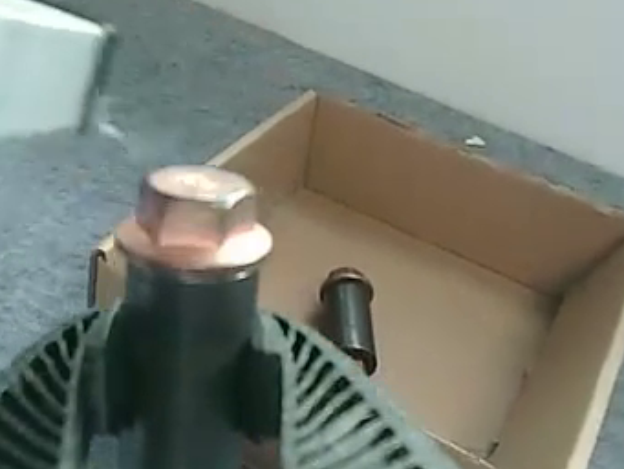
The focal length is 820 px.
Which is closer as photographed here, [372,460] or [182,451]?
[372,460]

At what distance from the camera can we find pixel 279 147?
352 mm

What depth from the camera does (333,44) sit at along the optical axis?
523 millimetres

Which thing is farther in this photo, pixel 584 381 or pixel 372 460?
pixel 584 381

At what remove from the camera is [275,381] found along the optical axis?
0.365 feet

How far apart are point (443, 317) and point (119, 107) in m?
0.208

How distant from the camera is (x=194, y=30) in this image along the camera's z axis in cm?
52.7

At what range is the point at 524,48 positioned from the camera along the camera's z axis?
0.463 meters

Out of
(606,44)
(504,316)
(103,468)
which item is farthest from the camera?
(606,44)

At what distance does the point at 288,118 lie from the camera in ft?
1.142

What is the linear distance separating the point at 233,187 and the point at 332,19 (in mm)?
431

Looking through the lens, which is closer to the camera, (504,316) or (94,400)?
(94,400)

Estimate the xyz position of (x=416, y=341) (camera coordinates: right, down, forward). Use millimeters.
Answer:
(39, 41, 325)

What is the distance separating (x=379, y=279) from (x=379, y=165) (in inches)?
2.07

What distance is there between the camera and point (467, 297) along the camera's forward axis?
35.3cm

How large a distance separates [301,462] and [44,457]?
0.093ft

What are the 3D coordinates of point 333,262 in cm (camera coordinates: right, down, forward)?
(0.9, 1.2, 35.3)

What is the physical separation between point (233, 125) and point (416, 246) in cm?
12.6

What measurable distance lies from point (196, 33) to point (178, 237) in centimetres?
44.4

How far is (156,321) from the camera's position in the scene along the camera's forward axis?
10.7cm

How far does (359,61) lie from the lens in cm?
52.0

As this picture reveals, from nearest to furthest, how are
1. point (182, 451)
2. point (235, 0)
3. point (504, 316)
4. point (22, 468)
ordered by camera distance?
point (22, 468) → point (182, 451) → point (504, 316) → point (235, 0)

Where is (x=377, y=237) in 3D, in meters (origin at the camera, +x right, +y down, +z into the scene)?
(0.029, 0.001, 0.374)
